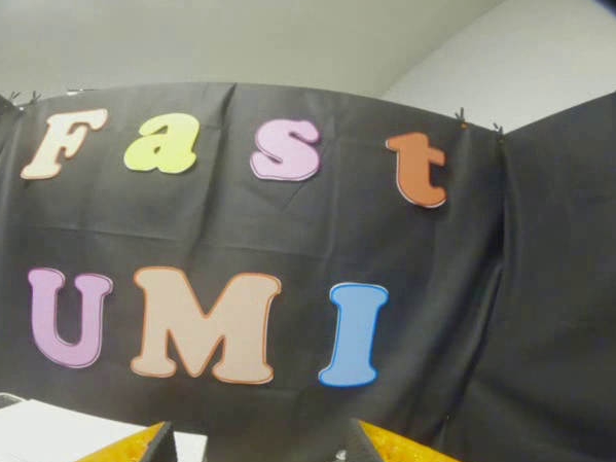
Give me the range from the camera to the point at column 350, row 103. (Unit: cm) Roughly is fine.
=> Approx. 97 centimeters.
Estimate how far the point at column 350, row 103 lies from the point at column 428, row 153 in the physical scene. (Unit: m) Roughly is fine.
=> Approx. 0.29 meters.
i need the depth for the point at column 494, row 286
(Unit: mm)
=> Approx. 861 millimeters.
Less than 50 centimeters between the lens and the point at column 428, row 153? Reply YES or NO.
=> NO.
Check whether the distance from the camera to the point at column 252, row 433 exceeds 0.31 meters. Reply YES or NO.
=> YES.
